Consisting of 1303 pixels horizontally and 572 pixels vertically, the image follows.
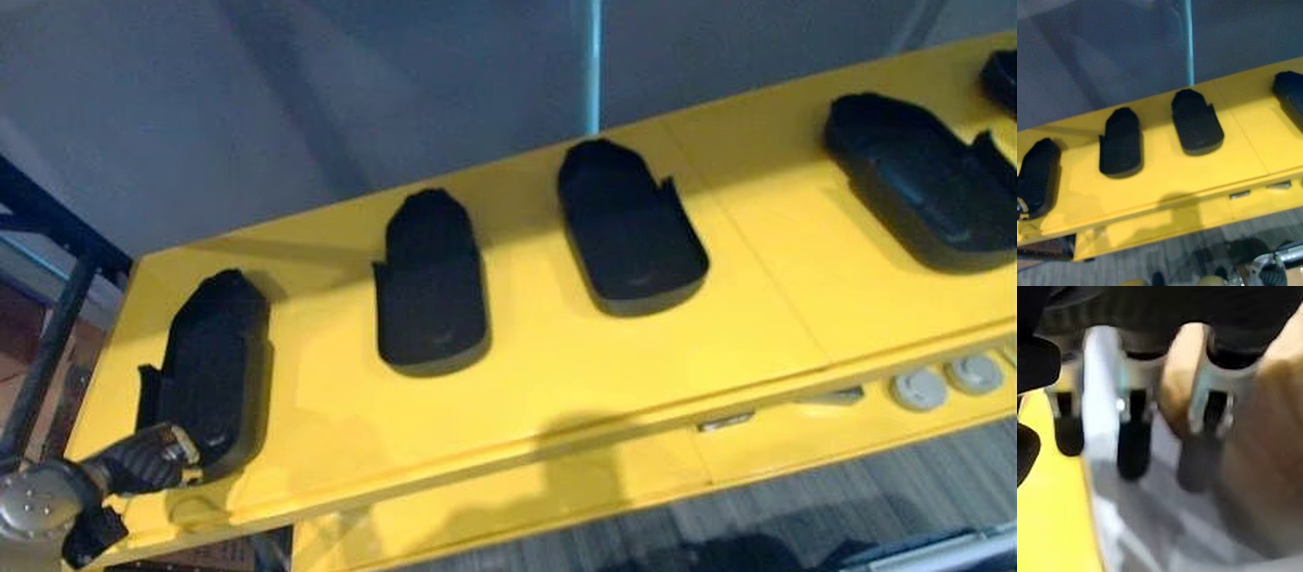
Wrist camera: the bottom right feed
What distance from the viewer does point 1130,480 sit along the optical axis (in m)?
0.16

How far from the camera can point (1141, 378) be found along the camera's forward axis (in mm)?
137

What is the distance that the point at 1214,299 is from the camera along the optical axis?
94 mm

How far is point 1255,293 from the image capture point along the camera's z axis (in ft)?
0.31

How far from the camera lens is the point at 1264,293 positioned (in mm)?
95

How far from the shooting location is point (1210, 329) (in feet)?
0.37

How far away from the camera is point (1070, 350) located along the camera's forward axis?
124 mm

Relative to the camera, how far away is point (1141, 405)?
0.14 m

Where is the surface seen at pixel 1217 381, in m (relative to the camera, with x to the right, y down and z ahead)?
(0.016, -0.013, 0.138)

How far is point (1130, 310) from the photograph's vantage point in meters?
0.09

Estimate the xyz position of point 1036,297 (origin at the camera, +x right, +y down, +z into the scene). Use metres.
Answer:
(-0.016, -0.017, 0.058)
